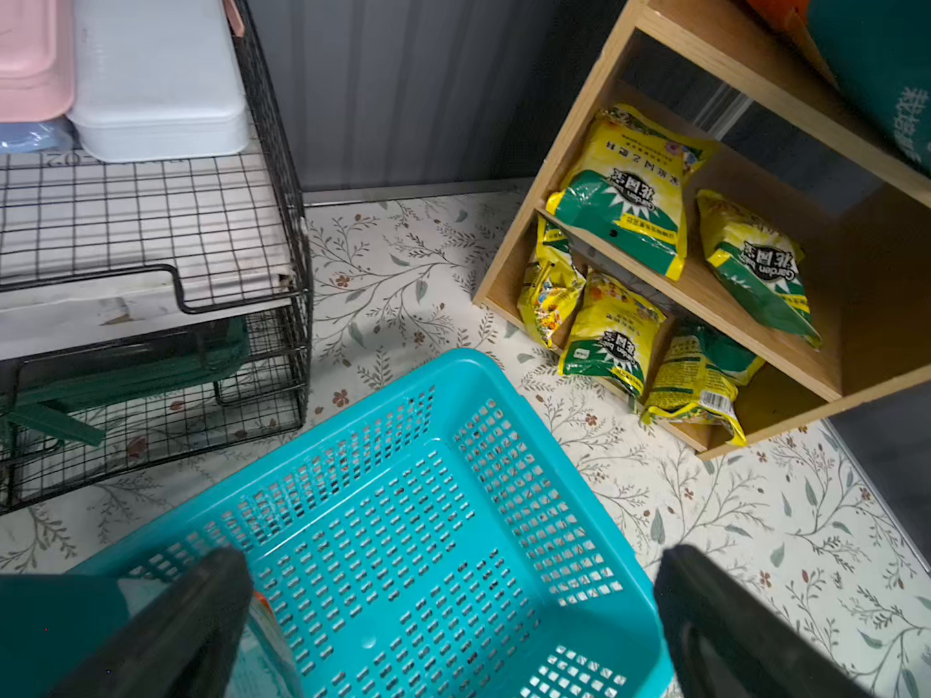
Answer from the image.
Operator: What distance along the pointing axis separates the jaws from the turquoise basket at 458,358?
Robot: 25.1cm
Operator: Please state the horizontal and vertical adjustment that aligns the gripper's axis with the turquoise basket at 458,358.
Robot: right: 1.0cm, down: 10.3cm
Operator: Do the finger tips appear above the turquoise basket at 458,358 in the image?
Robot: no
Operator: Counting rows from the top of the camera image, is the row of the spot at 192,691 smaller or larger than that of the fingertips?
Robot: larger
